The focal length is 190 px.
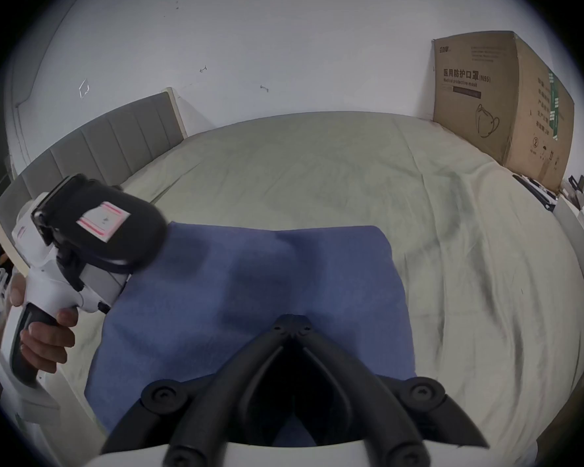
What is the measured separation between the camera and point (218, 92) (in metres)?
0.82

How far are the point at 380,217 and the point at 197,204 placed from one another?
259 millimetres

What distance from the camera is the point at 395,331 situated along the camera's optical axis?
0.333ft

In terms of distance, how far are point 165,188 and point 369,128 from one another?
0.59 metres

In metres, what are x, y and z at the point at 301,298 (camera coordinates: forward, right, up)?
(0.129, 0.007, -0.047)

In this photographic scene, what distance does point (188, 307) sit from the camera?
130 mm

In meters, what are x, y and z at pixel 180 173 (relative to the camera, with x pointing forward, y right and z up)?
(0.408, -0.284, 0.155)

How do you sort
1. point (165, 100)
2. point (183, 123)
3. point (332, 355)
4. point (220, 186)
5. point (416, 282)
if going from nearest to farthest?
1. point (332, 355)
2. point (416, 282)
3. point (220, 186)
4. point (165, 100)
5. point (183, 123)

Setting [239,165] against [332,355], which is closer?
[332,355]

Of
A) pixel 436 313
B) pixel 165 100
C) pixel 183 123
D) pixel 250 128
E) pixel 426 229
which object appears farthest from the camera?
pixel 183 123

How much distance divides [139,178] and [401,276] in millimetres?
782

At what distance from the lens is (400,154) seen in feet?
1.05

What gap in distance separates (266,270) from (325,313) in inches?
2.34

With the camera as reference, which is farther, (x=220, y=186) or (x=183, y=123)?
(x=183, y=123)

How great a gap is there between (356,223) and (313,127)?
0.48m

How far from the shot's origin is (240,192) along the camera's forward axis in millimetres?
272

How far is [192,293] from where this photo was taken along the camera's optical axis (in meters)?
0.14

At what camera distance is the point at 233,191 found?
0.28m

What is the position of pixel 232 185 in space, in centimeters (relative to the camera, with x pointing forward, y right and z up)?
(29.6, -9.9, 8.1)

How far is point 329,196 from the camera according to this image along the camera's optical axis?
0.23 m

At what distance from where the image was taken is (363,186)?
24.1 centimetres

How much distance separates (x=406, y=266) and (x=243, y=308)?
14.0cm

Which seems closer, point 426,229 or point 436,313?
point 436,313
